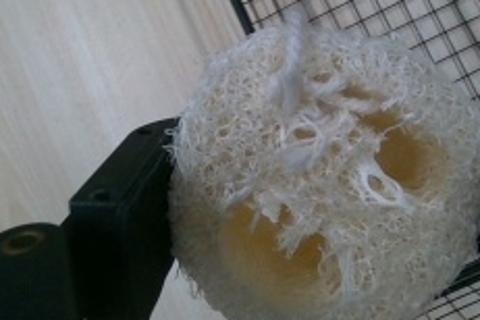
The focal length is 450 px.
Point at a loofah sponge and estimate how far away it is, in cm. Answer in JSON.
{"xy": [331, 150], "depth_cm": 6.9}
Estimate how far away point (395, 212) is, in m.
0.070
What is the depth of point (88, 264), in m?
0.067
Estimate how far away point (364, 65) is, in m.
0.066
